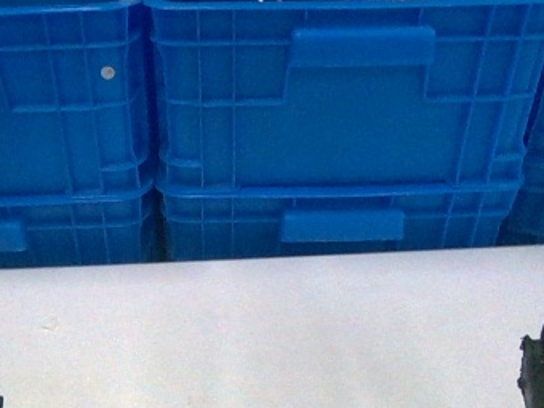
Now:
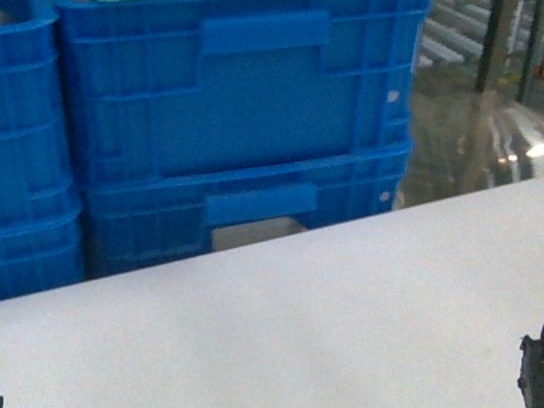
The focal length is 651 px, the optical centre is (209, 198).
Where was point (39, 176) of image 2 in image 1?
[505, 140]
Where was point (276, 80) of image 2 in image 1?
out of view
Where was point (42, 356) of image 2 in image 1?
[504, 303]
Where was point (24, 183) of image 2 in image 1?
[494, 144]
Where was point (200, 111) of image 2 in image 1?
out of view
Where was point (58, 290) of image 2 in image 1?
[491, 249]
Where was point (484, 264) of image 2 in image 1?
out of view
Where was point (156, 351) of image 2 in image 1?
out of view
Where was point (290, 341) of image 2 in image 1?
out of view
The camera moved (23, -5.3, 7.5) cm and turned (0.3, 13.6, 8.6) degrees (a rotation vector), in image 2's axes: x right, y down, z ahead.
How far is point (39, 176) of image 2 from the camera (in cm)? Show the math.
In image 1: (505, 140)
Lens distortion: small
With the camera's turn undone = (505, 140) rotated by (-0.3, -13.6, -8.6) degrees = (324, 118)
Parallax in x = 324 - 39 = 285 px
Pixels from centre = 324 - 209 = 115 px
Depth = (focal length * move right - pixels from centre * move ahead) / parallax = (651 * 23 - 115 * 7.5) / 285 = (14973 - 862.5) / 285 = 14110.5 / 285 = 49.5 cm
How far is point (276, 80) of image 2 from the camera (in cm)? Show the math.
In image 1: out of view, so can't triangulate
Estimated depth ~ 54.5 cm
